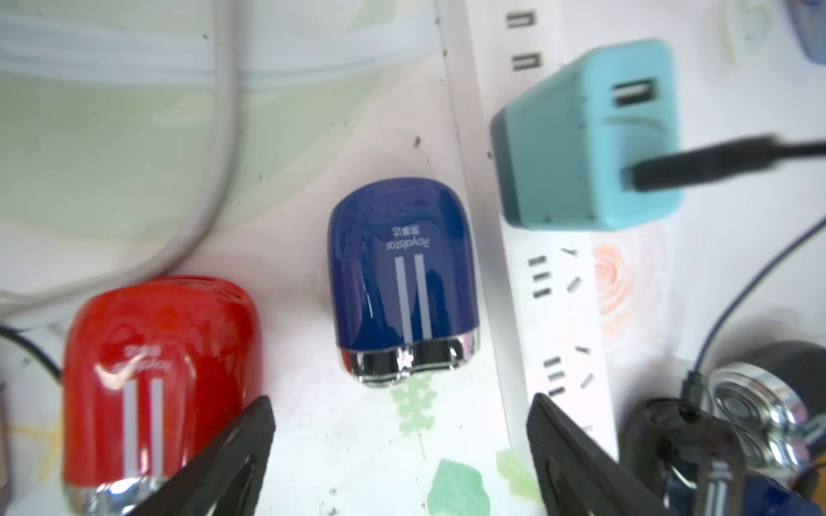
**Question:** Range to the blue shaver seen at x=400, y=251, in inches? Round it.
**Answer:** about 4 inches

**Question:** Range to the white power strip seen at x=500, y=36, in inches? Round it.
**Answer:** about 4 inches

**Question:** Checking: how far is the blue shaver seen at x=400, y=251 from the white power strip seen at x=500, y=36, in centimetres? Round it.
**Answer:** about 9 centimetres

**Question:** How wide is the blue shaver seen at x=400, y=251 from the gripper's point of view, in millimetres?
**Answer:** about 54 millimetres

